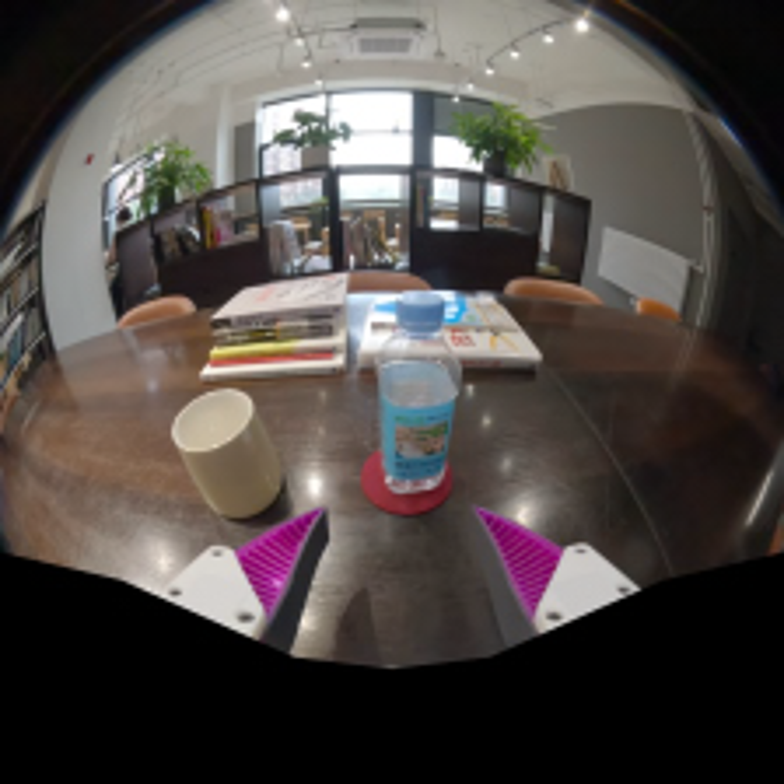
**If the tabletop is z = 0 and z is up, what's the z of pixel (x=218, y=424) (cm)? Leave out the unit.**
6.0

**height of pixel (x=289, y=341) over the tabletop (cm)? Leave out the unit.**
3.7

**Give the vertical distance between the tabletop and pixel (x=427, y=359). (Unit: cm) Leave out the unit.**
14.0

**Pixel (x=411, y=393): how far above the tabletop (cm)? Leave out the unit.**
11.7

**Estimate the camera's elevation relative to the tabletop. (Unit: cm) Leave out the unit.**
23.7

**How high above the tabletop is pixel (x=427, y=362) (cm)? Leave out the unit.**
13.8

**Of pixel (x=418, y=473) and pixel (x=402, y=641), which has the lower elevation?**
pixel (x=402, y=641)

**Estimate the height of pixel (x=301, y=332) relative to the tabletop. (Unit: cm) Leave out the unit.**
4.7

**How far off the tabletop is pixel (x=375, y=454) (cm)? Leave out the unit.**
0.0

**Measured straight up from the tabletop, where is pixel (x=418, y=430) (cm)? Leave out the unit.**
8.5

